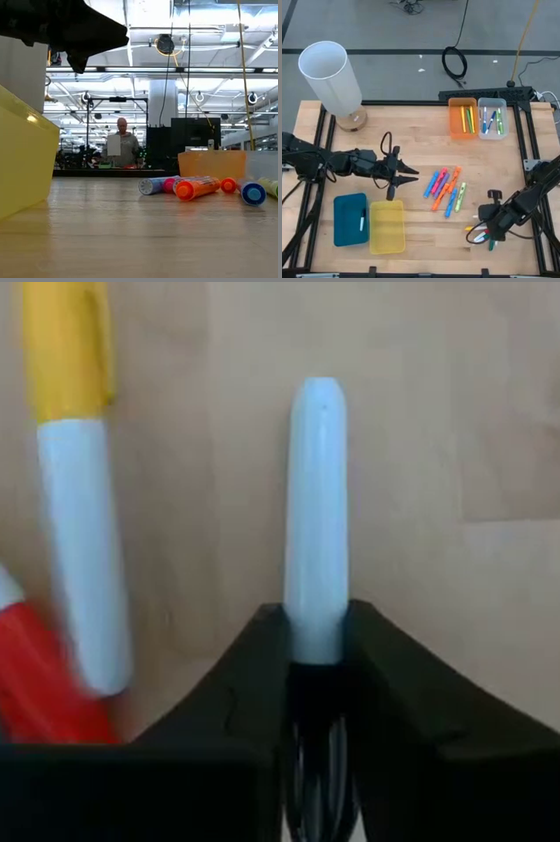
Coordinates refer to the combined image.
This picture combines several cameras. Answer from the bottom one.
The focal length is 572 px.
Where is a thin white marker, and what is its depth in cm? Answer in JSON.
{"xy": [314, 517], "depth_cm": 9.8}
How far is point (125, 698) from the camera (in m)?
0.103
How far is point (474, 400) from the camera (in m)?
0.105
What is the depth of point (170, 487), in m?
0.103
